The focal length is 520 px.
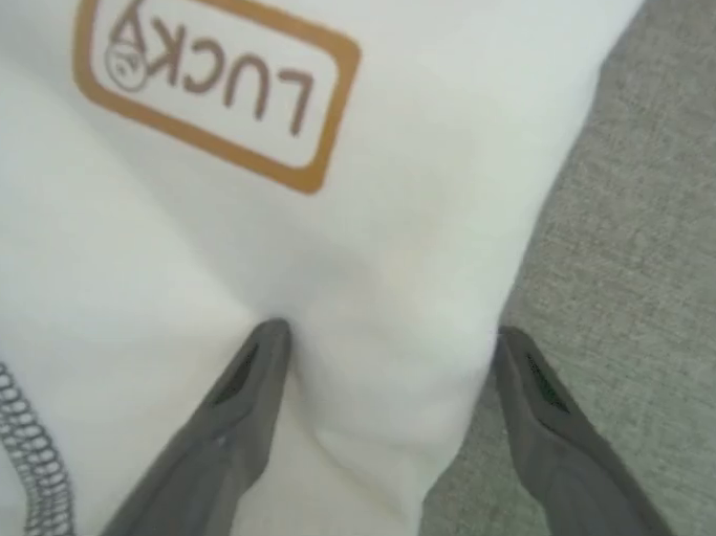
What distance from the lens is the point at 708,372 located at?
3.52 inches

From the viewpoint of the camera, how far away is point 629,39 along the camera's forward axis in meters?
0.097

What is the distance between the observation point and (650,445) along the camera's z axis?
89mm

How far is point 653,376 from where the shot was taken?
0.296ft

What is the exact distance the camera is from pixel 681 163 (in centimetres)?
9.4

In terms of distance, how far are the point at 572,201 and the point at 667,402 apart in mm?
40

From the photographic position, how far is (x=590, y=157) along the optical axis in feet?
0.313

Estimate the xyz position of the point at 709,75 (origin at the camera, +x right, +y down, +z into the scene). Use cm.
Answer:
(6.6, -3.6, 9.5)

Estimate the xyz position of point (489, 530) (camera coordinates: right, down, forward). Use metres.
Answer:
(0.024, 0.049, 0.093)

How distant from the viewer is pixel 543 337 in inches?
3.67

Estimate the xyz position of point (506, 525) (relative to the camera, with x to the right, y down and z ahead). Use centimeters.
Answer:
(2.8, 4.8, 9.3)

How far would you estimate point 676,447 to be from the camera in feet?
0.291

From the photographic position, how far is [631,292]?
92 mm
